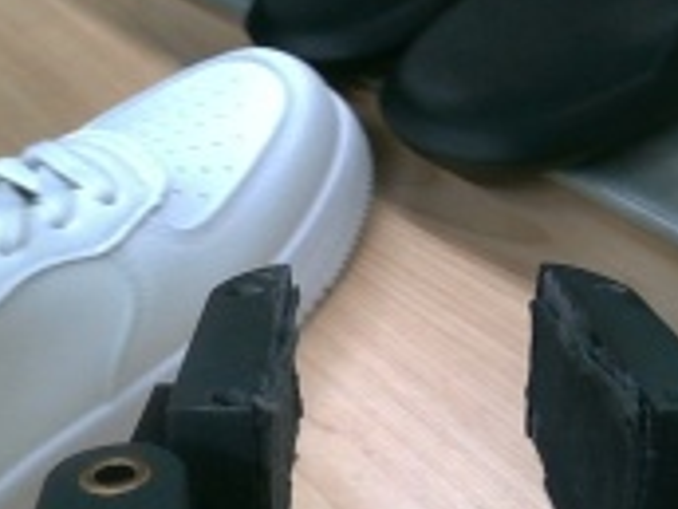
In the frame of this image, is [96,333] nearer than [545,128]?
Yes

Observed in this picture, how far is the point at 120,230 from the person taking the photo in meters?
0.232

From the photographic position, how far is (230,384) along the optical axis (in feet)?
0.246

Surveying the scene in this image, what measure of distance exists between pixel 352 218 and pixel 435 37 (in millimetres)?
73

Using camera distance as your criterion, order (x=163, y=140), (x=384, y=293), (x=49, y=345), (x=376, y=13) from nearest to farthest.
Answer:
(x=49, y=345) → (x=163, y=140) → (x=384, y=293) → (x=376, y=13)

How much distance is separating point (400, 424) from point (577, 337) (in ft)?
0.539

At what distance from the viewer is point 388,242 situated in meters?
0.297

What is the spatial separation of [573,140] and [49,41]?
11.48 inches

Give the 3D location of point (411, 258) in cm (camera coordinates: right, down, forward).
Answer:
(2.5, 0.2, 28.9)

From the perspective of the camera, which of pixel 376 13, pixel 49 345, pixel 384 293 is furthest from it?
pixel 376 13

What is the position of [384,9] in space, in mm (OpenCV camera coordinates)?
(17, -91, 325)

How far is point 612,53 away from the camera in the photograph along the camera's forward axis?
0.275 m

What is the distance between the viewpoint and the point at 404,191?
1.022ft

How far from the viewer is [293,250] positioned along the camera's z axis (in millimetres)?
264

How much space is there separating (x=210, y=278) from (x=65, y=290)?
4.2cm

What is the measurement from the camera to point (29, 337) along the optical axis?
0.216m

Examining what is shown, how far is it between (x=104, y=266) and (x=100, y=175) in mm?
29

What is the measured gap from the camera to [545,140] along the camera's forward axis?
26.8cm

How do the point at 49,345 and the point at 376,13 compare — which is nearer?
the point at 49,345

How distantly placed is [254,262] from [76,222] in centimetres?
5.3

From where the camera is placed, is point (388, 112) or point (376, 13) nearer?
point (388, 112)

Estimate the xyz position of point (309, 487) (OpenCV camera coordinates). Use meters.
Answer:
(-0.008, 0.066, 0.242)

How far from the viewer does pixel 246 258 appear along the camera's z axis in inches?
9.97
